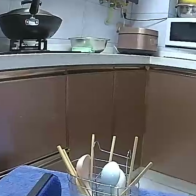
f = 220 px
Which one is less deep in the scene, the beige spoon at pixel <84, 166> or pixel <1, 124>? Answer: the beige spoon at pixel <84, 166>
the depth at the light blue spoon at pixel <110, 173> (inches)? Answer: 15.0 in
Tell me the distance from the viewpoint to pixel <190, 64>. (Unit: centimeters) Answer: 108.9 cm
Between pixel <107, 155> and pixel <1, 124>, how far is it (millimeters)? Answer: 623 mm
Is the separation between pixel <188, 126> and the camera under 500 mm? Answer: nope
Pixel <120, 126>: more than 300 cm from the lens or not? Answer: nope
